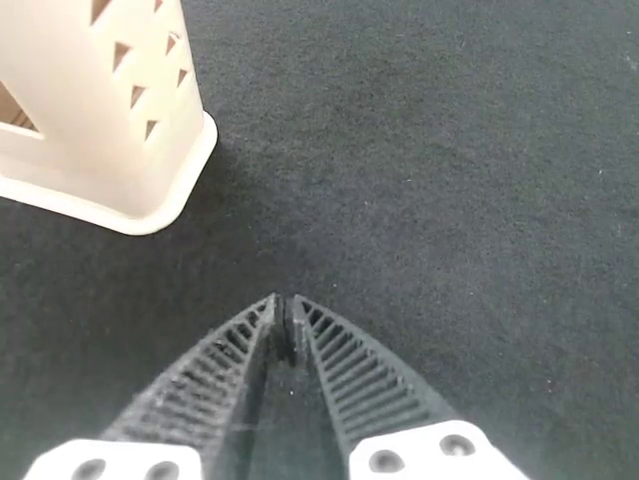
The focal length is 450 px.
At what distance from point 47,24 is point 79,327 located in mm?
104

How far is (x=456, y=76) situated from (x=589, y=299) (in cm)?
12.2

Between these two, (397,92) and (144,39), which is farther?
(397,92)

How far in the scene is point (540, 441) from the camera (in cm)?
15.6

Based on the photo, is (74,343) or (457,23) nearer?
(74,343)

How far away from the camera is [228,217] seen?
0.188 meters

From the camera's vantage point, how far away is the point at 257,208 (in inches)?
7.49

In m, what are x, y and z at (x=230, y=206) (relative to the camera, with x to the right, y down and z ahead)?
(-0.035, -0.011, 0.190)

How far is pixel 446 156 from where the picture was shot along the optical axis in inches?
8.16

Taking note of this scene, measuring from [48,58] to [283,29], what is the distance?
5.87 inches

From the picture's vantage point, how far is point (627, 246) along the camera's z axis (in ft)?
0.629

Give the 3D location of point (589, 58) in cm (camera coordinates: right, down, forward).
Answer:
(14.6, -9.2, 24.1)

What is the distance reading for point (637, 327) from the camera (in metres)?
0.176

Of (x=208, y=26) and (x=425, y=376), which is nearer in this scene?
(x=425, y=376)

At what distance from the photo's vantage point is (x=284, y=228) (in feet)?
0.613

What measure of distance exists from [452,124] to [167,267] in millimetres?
145

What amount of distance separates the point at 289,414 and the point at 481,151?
144mm

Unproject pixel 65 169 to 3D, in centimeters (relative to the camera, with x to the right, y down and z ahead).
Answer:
(-8.7, -2.2, 16.0)

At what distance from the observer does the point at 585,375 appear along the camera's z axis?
0.547 feet

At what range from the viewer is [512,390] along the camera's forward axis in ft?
0.534

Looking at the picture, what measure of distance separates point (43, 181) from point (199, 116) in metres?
0.065
